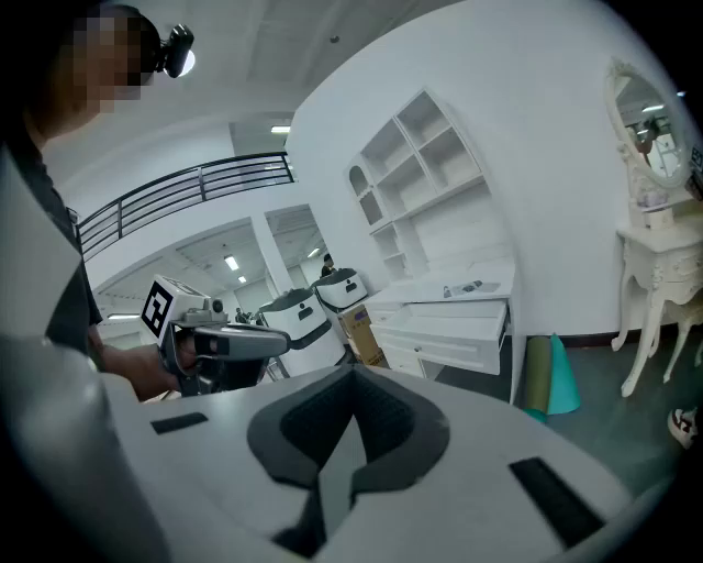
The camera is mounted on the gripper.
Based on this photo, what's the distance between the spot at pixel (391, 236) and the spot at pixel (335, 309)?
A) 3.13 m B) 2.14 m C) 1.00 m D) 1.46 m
C) 1.00 m

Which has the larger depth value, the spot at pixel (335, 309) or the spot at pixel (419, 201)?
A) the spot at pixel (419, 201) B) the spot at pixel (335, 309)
B) the spot at pixel (335, 309)

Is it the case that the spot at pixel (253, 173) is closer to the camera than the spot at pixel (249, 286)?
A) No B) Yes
B) Yes

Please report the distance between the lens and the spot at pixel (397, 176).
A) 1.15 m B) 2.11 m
A) 1.15 m

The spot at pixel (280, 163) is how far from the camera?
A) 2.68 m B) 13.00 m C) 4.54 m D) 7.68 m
A) 2.68 m

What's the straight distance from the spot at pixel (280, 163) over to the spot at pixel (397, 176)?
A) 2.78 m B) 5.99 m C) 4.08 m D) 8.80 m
A) 2.78 m

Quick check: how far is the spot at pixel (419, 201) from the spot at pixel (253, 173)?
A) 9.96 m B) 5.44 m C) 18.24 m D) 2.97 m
D) 2.97 m

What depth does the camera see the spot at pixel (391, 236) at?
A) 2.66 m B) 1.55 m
B) 1.55 m

